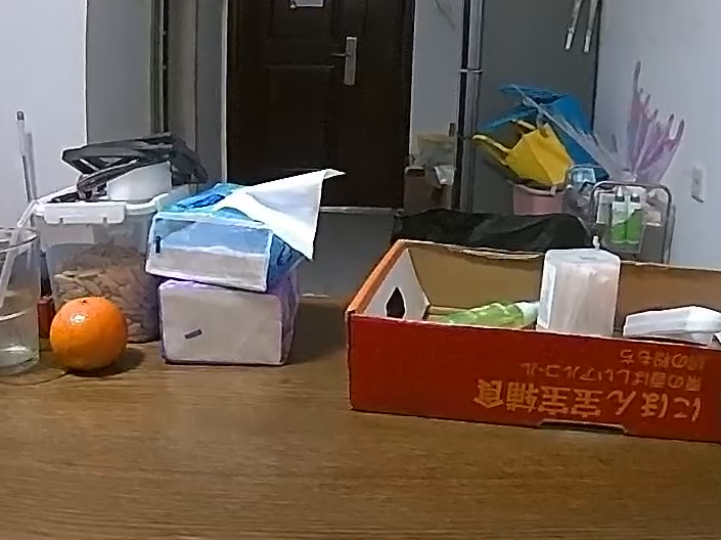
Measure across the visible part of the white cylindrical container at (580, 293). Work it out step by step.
Real size: about 6.9 cm
Edge pixels: (540, 287), (618, 294)
Size in pixels = sqrt((618 - 540)^2 + (294 - 287)^2) = 78 px
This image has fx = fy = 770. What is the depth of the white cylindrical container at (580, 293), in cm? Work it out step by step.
Distance = focal length * real size / size in pixels = 770 * 6.9 / 78 = 68.1 cm
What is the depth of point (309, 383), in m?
0.583
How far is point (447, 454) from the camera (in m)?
0.489
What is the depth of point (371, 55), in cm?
462.5
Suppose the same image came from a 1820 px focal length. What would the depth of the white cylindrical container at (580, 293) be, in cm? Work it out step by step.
Distance = focal length * real size / size in pixels = 1820 * 6.9 / 78 = 161.0 cm
